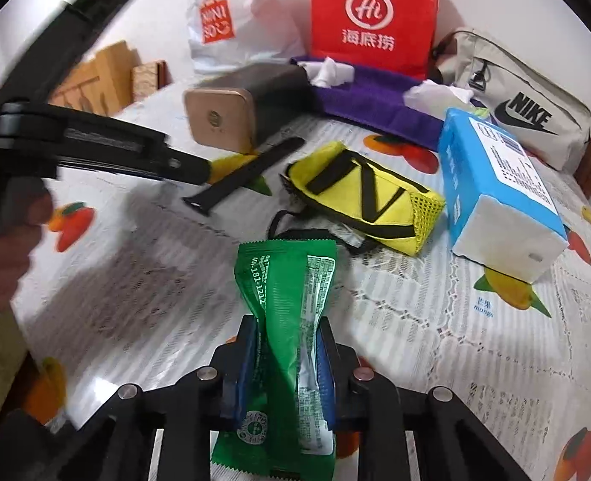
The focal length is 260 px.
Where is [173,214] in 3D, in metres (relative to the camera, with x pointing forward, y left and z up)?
(0.183, 0.092, 0.021)

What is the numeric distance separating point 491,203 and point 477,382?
101 millimetres

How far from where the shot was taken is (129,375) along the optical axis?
10.5cm

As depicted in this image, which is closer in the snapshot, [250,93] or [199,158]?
[199,158]

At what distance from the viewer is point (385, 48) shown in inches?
14.25

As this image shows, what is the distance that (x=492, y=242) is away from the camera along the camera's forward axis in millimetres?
139

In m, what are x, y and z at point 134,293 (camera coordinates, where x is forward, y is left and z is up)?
(0.139, 0.100, -0.032)

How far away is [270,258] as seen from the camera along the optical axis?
13.0 centimetres

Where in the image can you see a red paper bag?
(372, 13)

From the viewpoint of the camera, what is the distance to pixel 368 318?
0.434 ft

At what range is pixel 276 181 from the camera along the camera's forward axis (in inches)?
8.16

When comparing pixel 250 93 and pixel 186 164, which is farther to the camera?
pixel 250 93

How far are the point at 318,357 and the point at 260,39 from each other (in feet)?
1.72

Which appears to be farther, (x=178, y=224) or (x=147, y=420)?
(x=178, y=224)

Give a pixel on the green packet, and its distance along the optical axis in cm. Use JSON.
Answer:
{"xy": [286, 351], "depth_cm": 10.2}

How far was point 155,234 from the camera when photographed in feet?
0.56

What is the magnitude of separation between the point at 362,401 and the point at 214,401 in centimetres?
4.4

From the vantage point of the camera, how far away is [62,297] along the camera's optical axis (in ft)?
0.43

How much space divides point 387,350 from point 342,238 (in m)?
0.08
